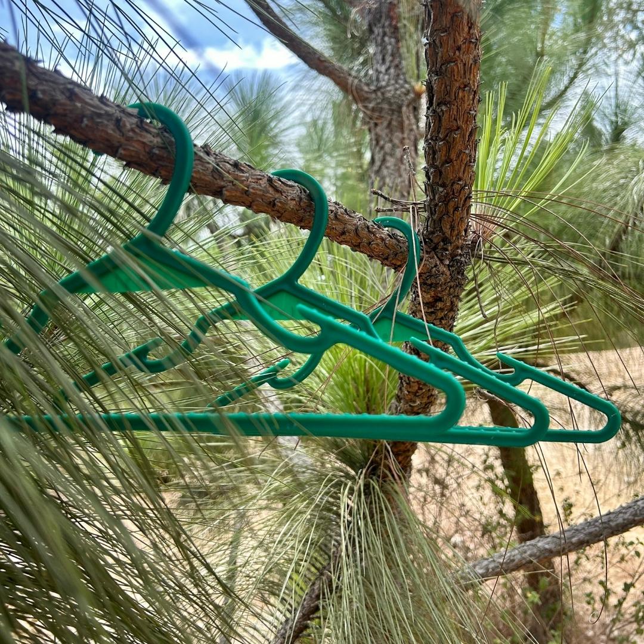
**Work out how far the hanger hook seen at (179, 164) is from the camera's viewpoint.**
Estimated at 62.3 cm.

